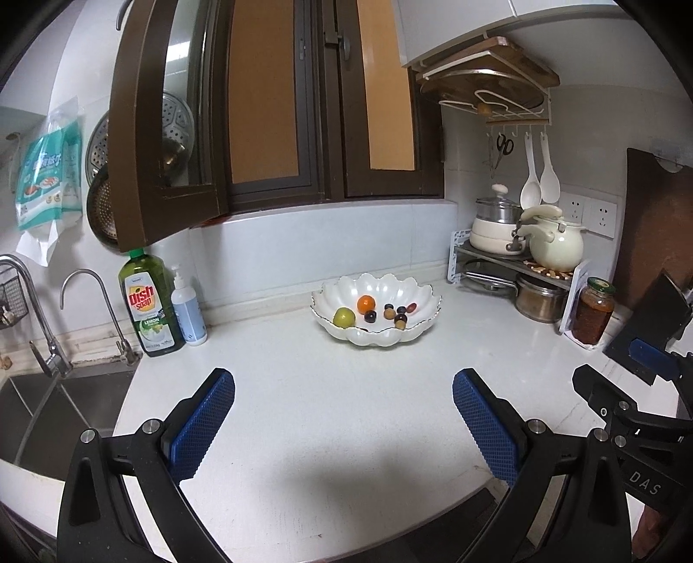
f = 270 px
**The glossy white stone tabletop at pixel (338, 412) or point (259, 500): which one is farther away from the camera? Answer in JSON.**
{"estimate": "glossy white stone tabletop at pixel (338, 412)"}

**I want to know how far point (147, 217) is from the camera. (in millimeters) Answer in JSON.**
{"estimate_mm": 277}

**Please report how much more distance separates the camera from point (442, 260) than from point (233, 77). (in millimeters) Answer in JSON.**
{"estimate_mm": 294}

**Estimate the camera's range to point (249, 249). (in millimeters) Answer in JSON.**
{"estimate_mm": 607}

**What's the depth to point (445, 98)? (in millimeters) Answer in JSON.**
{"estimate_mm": 496}

**Could you tell me how far apart point (442, 260) and the glossy white stone tabletop at pixel (338, 412) really are? (in millimeters) Answer in JSON.**
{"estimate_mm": 632}

**Please tell me the depth of point (389, 278) as seen from the camera. (in millimeters) Answer in JSON.**
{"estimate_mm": 689}

